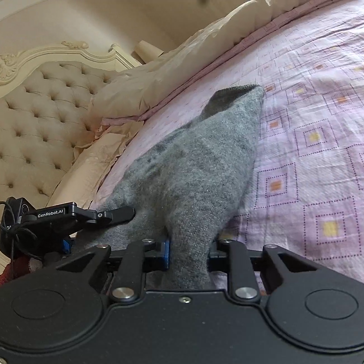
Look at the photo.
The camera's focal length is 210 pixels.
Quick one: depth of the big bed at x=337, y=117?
The camera sees the big bed at x=337, y=117 at a depth of 134mm.
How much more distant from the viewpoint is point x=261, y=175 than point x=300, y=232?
Compared with point x=300, y=232, point x=261, y=175 is farther from the lens by 58mm.
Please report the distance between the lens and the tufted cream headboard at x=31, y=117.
The picture puts the tufted cream headboard at x=31, y=117 at a depth of 881mm.
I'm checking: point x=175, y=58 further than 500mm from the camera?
yes
